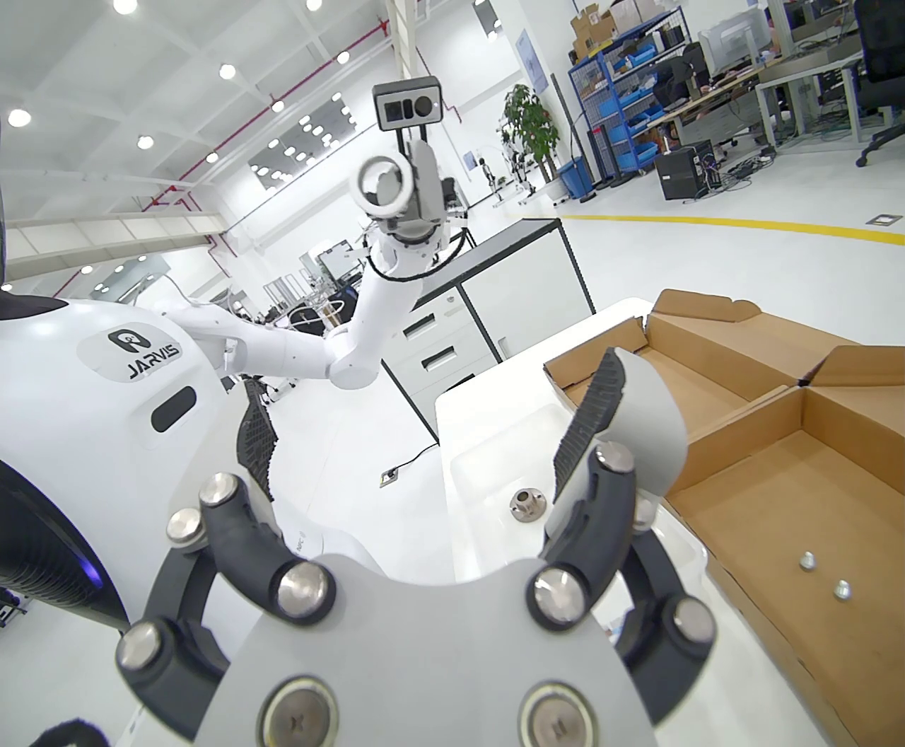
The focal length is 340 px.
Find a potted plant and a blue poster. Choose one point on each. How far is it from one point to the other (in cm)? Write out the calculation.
Potted plant: at (532, 125), depth: about 418.0 cm
Blue poster: at (526, 50), depth: about 387.2 cm
Difference across the image: about 75.6 cm
Depth difference = 418.0 - 387.2 = 30.8 cm
Total distance = sqrt(difference across the image^2 + depth difference^2) = sqrt(75.6^2 + 30.8^2) = 81.6 cm
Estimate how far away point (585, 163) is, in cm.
423.5
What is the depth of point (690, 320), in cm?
63.7
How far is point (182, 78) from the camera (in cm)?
389.4
